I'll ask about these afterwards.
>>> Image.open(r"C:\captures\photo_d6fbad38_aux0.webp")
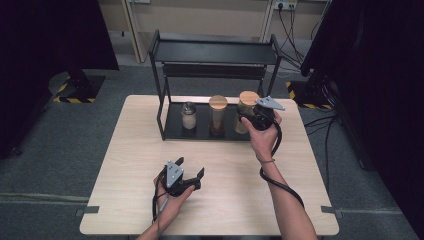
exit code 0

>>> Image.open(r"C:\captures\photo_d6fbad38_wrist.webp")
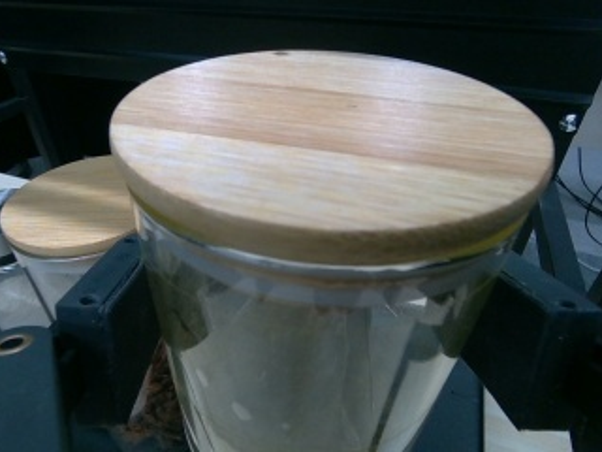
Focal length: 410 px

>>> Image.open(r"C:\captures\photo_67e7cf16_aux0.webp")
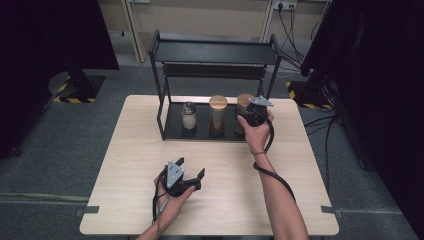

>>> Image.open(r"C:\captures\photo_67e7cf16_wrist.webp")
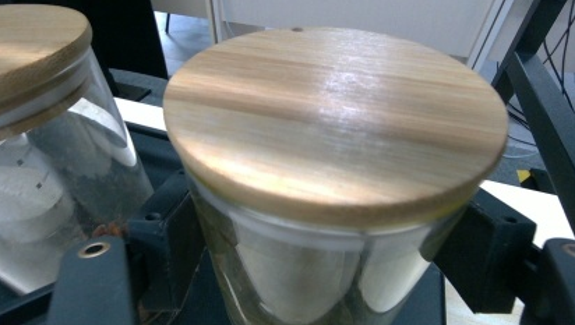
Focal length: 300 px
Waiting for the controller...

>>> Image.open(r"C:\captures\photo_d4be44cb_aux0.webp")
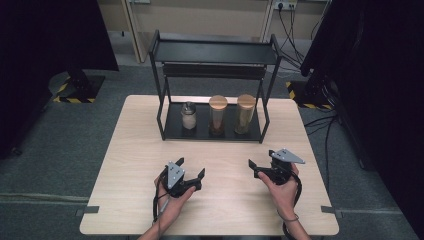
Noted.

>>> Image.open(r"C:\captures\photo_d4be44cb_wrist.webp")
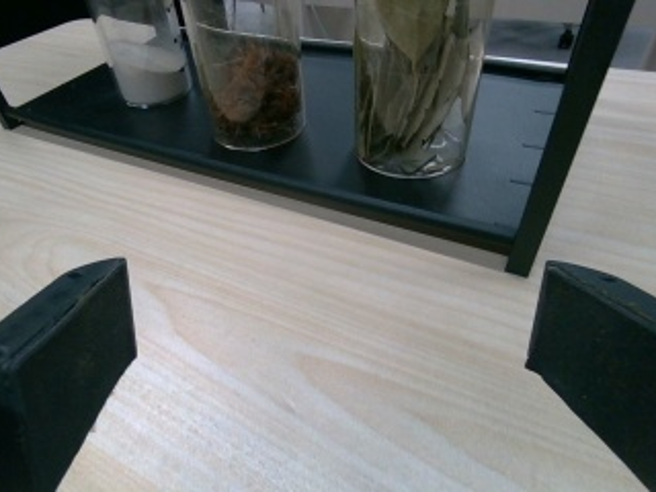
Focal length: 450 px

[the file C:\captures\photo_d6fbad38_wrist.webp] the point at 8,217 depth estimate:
5 in.
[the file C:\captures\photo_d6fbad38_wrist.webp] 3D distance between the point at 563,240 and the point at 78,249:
8 in.
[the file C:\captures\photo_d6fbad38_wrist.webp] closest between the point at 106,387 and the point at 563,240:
The point at 106,387.
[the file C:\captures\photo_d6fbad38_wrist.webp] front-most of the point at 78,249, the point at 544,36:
The point at 78,249.
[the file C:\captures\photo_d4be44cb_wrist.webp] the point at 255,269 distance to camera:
9 in.
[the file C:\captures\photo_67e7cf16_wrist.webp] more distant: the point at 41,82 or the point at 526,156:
The point at 526,156.
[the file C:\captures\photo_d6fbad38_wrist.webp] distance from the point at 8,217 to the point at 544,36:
9 in.
